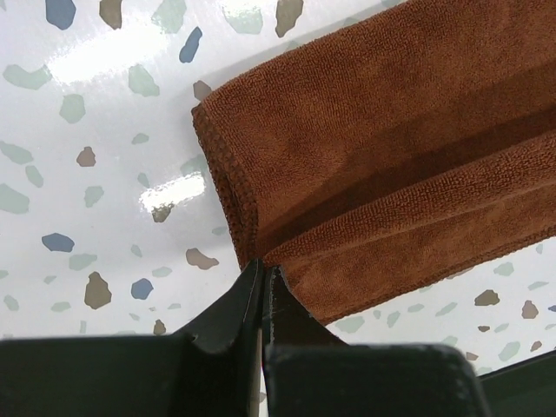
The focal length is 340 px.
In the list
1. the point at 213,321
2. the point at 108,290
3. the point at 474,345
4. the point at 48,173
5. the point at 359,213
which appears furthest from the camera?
the point at 474,345

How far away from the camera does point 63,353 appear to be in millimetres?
32

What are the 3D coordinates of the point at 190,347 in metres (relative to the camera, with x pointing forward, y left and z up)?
(0.039, 0.011, -0.016)

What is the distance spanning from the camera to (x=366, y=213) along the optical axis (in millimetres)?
145

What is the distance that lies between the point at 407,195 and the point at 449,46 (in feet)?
0.25

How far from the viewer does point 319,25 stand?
0.503 feet

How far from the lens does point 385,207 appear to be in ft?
0.47

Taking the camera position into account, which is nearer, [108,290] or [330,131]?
[330,131]

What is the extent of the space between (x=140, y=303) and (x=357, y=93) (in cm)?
17.2

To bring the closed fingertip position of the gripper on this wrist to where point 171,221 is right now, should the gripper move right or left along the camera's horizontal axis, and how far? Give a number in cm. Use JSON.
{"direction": "left", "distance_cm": 5.3}

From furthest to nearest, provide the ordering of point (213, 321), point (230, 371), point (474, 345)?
1. point (474, 345)
2. point (213, 321)
3. point (230, 371)

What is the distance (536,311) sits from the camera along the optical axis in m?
0.25

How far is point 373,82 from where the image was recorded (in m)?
0.16

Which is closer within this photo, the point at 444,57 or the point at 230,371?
the point at 230,371

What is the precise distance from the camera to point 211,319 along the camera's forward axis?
84mm

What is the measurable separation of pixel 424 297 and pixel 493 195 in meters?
0.11

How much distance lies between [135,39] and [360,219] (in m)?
0.12

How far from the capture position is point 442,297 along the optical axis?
9.13 inches

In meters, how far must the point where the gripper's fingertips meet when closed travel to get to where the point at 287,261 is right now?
0.01

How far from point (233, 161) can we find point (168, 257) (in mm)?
73

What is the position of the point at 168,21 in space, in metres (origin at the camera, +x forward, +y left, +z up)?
(0.146, 0.050, 0.082)

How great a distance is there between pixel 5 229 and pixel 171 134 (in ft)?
0.34

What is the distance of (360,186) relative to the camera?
0.588 feet

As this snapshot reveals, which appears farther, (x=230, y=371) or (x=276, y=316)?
(x=276, y=316)

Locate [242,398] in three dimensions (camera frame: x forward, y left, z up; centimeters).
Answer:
(6.2, 0.8, -3.5)

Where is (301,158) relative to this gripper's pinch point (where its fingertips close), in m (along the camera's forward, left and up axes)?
(0.022, -0.017, 0.051)

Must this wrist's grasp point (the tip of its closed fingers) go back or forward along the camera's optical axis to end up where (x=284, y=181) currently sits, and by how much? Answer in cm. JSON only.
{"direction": "forward", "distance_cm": 2.2}
